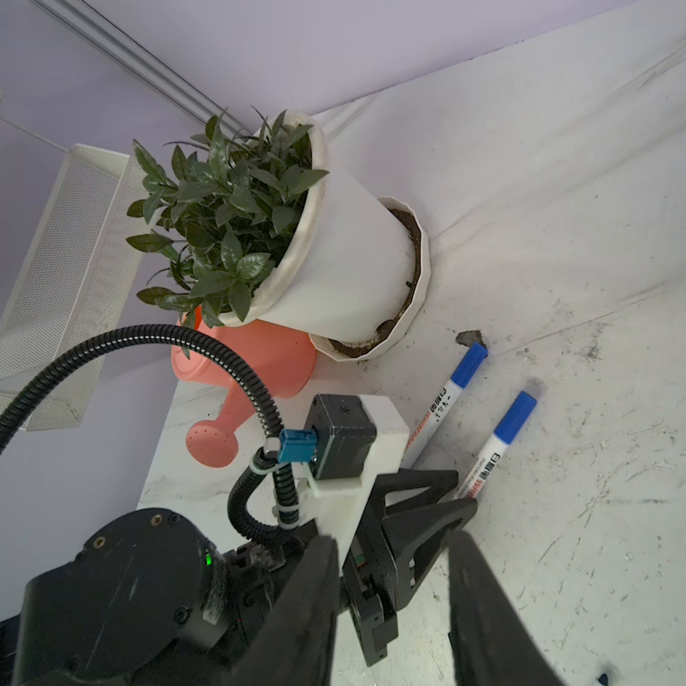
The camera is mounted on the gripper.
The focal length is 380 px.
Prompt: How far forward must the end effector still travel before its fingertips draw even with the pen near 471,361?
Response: Roughly 196 mm

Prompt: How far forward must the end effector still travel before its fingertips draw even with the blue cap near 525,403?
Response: Roughly 155 mm

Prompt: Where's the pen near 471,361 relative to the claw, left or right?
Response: Right

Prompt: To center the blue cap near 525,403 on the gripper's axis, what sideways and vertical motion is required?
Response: Right: 93 mm, down: 70 mm

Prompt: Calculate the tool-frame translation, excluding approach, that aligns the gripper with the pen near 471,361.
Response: Right: 63 mm, down: 61 mm

